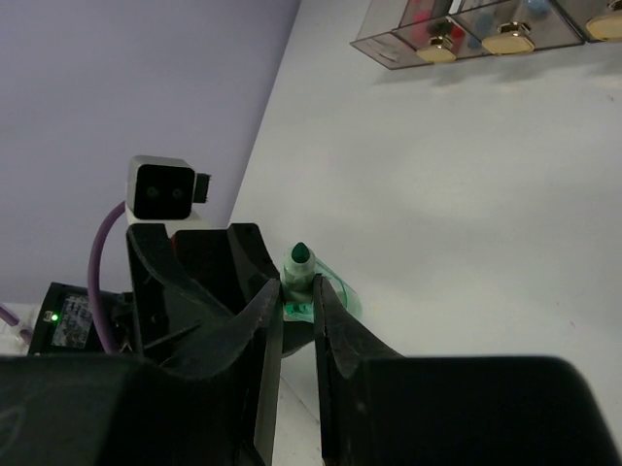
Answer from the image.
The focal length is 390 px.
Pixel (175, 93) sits 751 mm from the camera.
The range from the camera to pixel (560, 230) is 260 mm.
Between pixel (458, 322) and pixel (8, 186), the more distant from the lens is pixel (8, 186).
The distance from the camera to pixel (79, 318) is 269 mm.
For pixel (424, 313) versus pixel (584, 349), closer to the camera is pixel (584, 349).
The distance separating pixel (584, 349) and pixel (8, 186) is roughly 827 mm.
